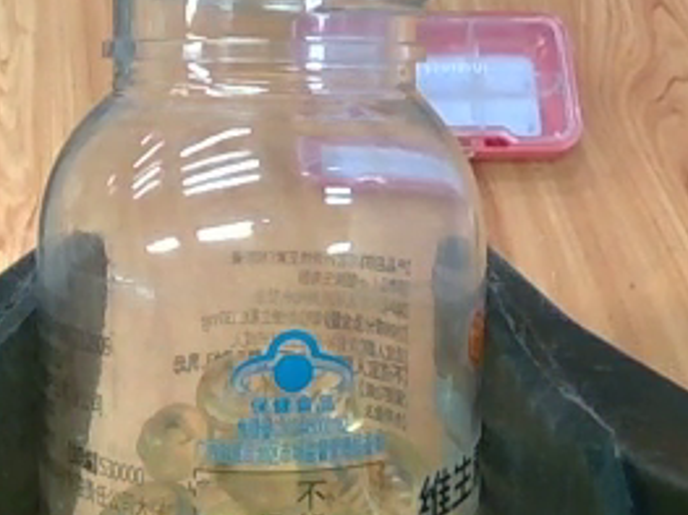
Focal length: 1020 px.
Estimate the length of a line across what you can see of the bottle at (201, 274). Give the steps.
Real size: about 4.7 cm
Endpoints: (37, 274), (482, 274)
Apparent size = 482 - 37 = 445 px
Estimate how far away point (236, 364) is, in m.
0.094
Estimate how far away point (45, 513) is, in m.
0.111
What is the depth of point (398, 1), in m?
0.106
